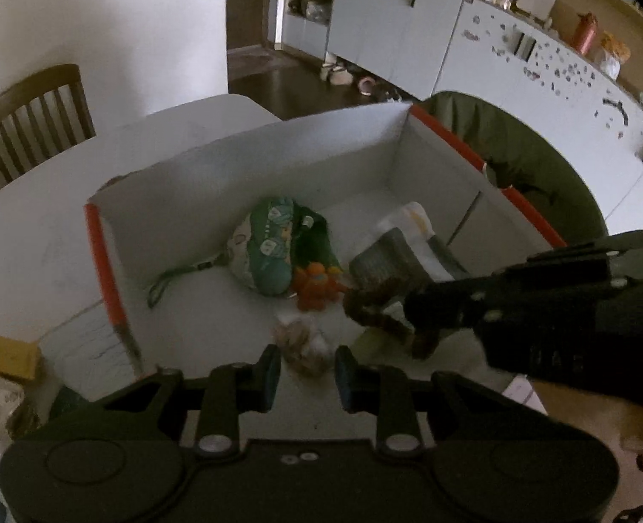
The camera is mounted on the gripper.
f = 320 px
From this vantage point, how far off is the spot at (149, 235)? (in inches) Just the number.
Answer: 7.9
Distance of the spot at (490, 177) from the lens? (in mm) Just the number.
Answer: 224
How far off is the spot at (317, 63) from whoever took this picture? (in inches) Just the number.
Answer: 85.5
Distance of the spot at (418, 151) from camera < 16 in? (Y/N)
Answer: Y
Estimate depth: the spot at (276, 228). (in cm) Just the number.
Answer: 22.6
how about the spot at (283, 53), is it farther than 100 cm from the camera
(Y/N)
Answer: Y
